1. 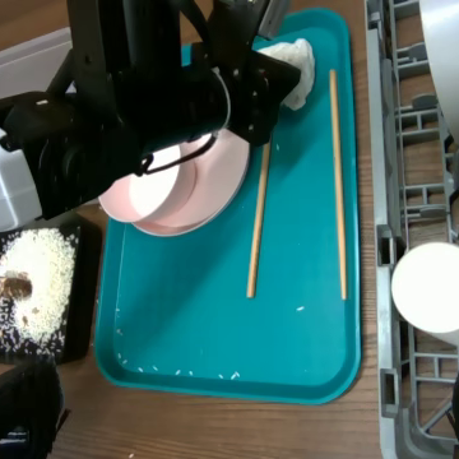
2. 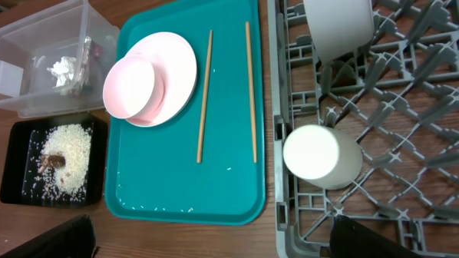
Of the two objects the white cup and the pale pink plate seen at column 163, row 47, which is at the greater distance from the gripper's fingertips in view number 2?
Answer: The pale pink plate.
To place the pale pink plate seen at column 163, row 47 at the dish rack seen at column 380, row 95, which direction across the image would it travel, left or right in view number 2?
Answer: Right.
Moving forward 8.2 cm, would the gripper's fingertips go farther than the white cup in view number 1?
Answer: Nope.
